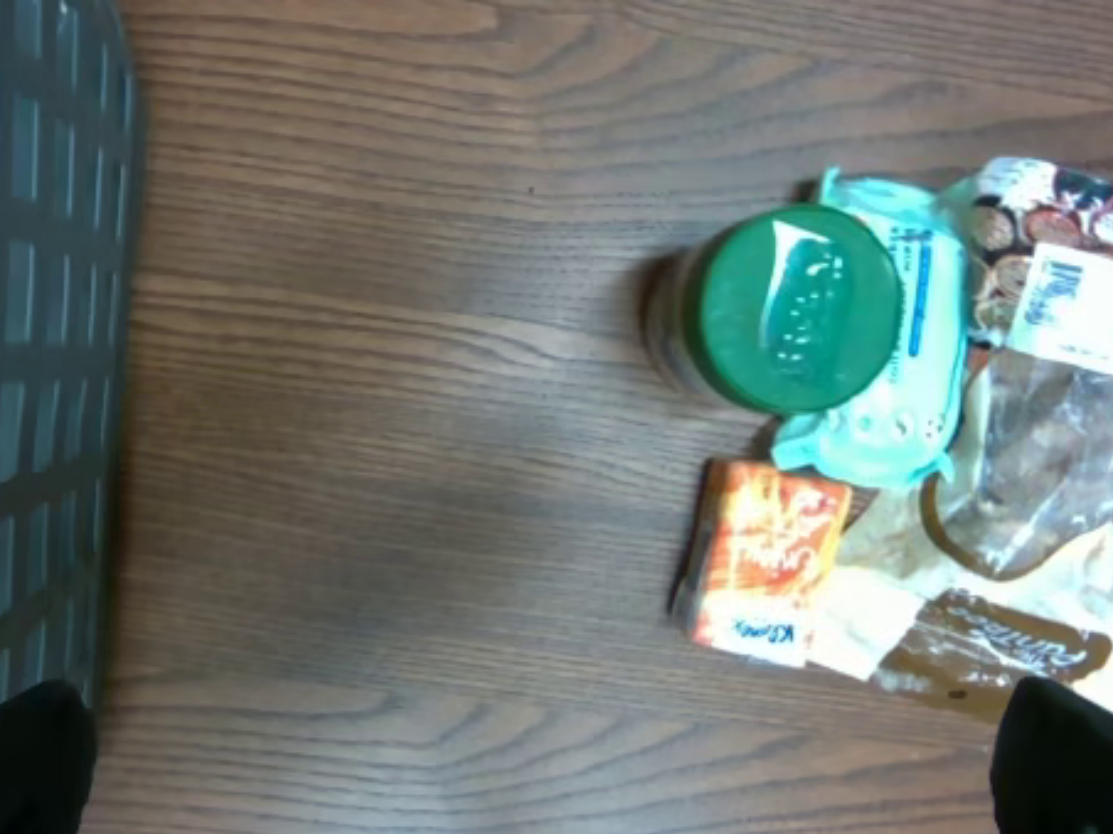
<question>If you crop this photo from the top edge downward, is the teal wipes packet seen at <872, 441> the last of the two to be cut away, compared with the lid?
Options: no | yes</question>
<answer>yes</answer>
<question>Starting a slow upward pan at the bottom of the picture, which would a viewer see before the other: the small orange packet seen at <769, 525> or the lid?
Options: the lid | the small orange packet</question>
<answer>the small orange packet</answer>
